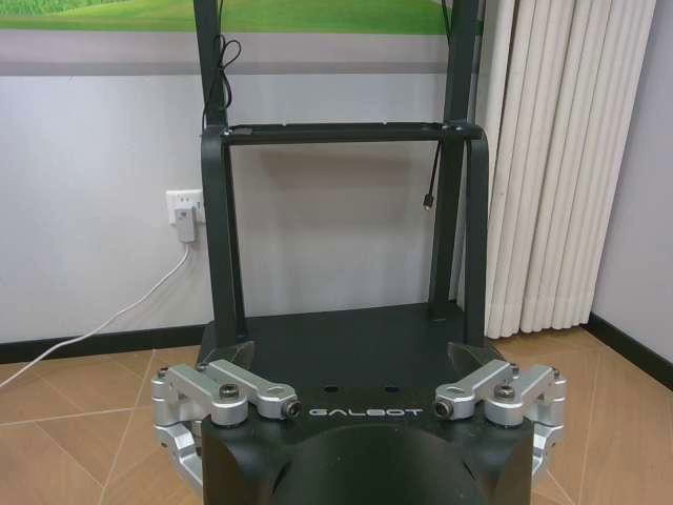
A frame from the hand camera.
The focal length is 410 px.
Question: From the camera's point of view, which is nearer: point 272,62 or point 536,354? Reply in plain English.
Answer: The nearer one is point 272,62.

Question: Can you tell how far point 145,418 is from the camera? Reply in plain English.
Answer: 879 millimeters, roughly.

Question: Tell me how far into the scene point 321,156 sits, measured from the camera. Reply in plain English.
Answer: Roughly 1026 millimeters.

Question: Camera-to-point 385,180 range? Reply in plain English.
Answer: Approximately 1078 millimeters.

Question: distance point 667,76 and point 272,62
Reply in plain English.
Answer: About 887 millimeters apart.

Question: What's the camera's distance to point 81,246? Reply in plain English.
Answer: It's 1001 millimeters away.

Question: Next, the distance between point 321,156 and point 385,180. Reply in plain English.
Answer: 182 millimeters or so.

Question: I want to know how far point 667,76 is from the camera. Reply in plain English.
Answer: 914 millimeters or so.

